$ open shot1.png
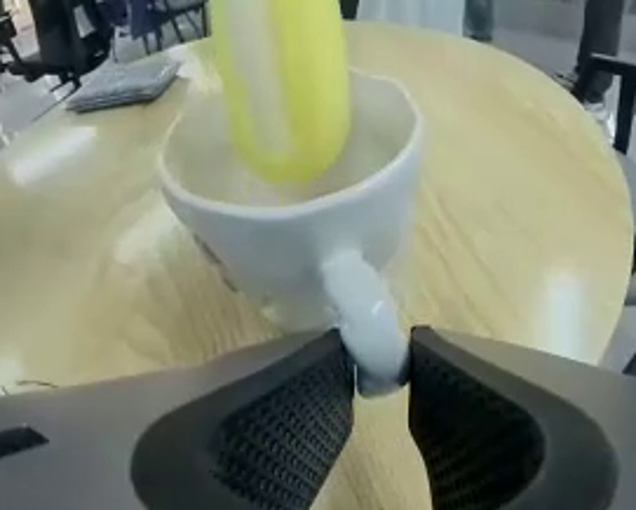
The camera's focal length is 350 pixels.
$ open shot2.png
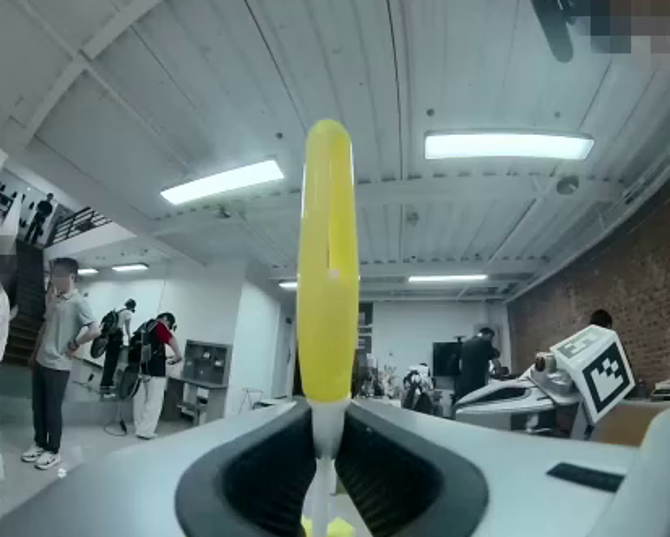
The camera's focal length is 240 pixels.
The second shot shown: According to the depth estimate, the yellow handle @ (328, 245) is 3.3in from the camera.
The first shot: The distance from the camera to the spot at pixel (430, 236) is 7.7in.
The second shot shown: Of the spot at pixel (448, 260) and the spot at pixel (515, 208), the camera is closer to the spot at pixel (515, 208).
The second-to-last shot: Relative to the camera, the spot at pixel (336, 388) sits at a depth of 4.2in.
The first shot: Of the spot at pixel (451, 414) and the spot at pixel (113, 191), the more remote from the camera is the spot at pixel (113, 191).
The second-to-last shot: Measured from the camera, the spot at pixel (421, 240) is 7.7in away.
